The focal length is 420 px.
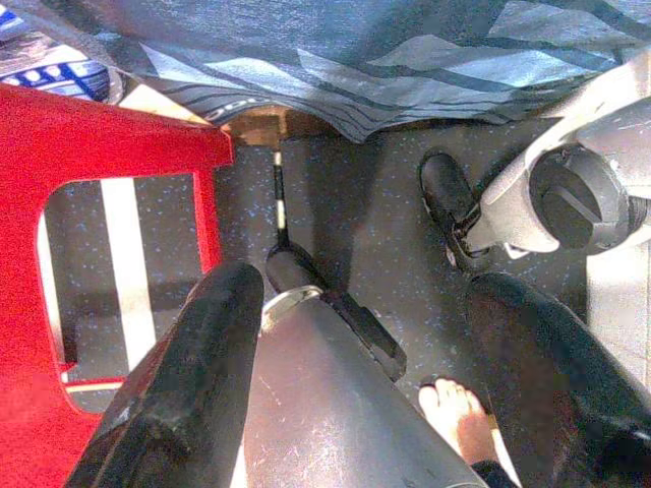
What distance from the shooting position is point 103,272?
636 millimetres

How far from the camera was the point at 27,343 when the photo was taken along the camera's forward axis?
263mm

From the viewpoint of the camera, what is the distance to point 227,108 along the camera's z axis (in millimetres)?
544

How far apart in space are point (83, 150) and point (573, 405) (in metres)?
0.32

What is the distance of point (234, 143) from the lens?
26.09 inches

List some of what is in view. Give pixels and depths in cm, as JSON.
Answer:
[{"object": "red stool", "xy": [61, 141], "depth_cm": 27.6}]

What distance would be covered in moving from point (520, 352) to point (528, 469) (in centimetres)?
2.0

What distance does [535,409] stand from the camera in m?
0.07

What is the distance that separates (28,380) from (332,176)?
18.71 inches

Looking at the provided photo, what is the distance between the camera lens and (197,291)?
0.08 m

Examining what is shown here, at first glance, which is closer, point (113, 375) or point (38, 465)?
point (38, 465)

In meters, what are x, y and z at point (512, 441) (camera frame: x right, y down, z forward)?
(0.036, 0.039, 0.081)

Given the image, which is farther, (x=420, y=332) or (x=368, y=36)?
(x=420, y=332)

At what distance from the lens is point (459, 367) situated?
0.70 metres

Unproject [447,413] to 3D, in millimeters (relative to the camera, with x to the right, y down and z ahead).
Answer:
(202, 290, 696)

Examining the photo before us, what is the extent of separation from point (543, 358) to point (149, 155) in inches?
14.98

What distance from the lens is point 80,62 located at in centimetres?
54.4

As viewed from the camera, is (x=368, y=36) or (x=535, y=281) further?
(x=535, y=281)
